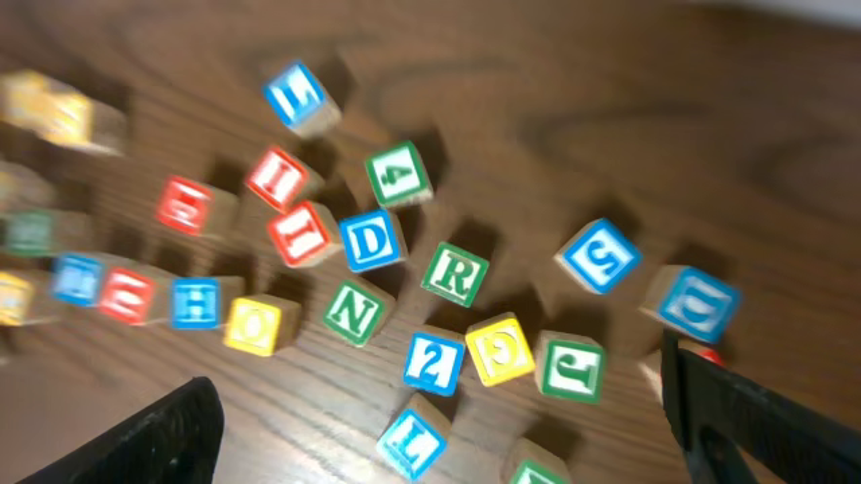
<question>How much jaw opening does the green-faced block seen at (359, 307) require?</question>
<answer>I'd put it at 3.2 centimeters.</answer>
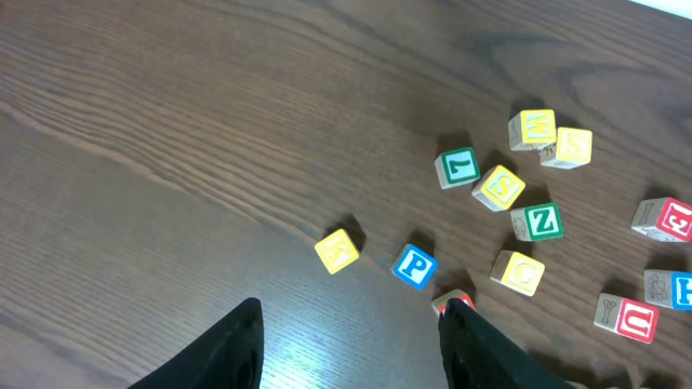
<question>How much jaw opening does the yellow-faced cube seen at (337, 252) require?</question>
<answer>I'd put it at 3.1 centimeters.</answer>
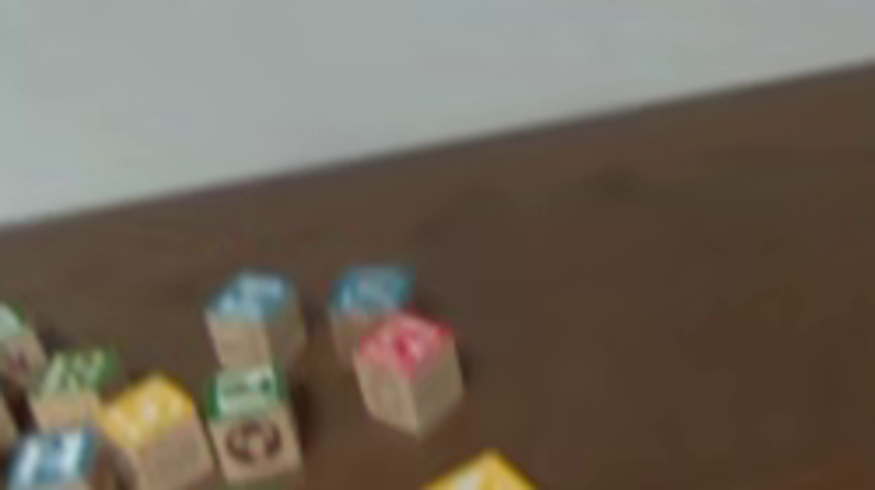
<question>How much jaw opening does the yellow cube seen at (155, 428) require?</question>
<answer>I'd put it at 3.1 centimeters.</answer>
